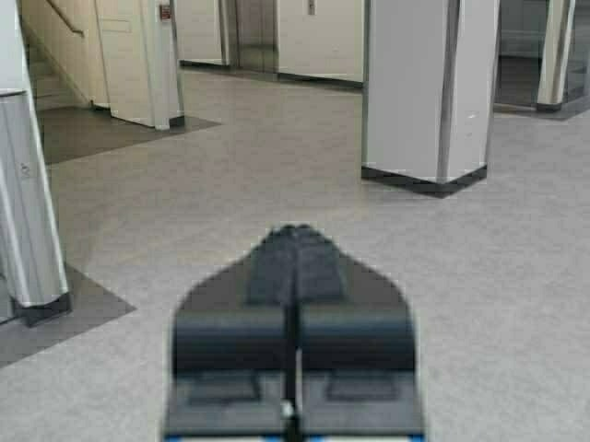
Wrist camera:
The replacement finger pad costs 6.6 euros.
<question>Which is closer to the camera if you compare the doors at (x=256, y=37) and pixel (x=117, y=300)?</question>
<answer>pixel (x=117, y=300)</answer>
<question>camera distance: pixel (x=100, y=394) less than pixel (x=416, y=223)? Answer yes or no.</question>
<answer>Yes</answer>
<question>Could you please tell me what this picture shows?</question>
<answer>It shows an indoor hall with a grey floor and pale walls and pillars, seen from behind a dark gripper at the bottom of the view.</answer>
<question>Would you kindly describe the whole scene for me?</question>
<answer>The view looks across an open indoor area with a speckled grey floor and white walls and pillars that have dark bases. A staircase with a handrail is at the upper left, and a metallic door that looks like a lift is in the background. A blurry black and grey gripper reaches in from the bottom.</answer>
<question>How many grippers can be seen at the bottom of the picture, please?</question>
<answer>There is one gripper.</answer>
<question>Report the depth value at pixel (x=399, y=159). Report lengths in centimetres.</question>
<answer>376</answer>
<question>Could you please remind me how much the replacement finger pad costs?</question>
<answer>6.6 euros</answer>
